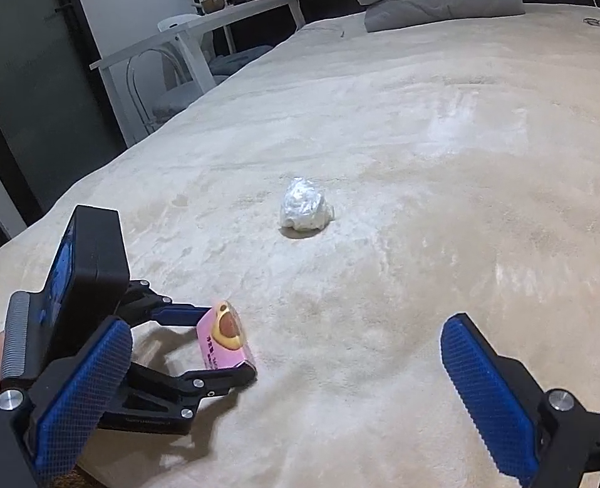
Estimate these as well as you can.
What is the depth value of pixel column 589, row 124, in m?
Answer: About 0.393 m.
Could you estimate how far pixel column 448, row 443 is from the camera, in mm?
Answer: About 195 mm.
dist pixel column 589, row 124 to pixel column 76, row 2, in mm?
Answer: About 1923 mm.
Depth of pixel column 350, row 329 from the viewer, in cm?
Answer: About 27.8 cm.
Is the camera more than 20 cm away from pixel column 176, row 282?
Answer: Yes.
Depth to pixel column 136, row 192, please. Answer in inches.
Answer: About 22.1 in.
